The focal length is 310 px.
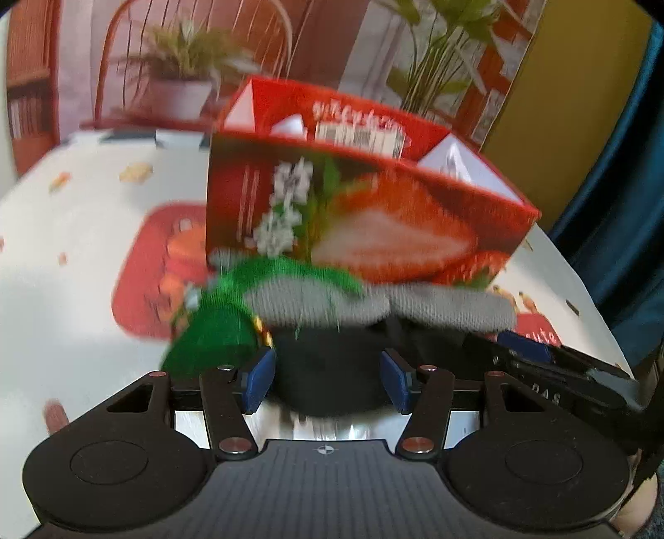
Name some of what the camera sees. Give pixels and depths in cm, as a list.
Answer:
- red strawberry-printed box (373, 216): 23.7 cm
- patterned tablecloth (83, 231): 24.0 cm

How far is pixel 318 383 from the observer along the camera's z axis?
0.19 meters

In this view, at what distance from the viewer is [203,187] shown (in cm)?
34.3

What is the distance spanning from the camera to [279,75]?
51.5 centimetres

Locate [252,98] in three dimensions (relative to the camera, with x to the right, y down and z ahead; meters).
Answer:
(-0.095, -0.235, 0.345)

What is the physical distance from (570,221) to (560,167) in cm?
13.9

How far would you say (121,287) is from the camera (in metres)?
0.22

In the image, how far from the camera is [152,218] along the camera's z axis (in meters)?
0.28

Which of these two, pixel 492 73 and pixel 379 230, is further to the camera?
pixel 492 73

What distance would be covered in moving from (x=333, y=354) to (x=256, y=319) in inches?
2.53

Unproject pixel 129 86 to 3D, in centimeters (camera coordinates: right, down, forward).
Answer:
(-41.1, -40.4, 45.3)

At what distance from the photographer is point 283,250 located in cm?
25.4

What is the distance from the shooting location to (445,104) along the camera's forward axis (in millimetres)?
584

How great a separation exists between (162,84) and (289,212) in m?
0.52

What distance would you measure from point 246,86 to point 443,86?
1.572 ft

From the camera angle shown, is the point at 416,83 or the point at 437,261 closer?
the point at 437,261

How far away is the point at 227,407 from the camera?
0.07 metres

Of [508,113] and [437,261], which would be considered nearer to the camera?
[437,261]
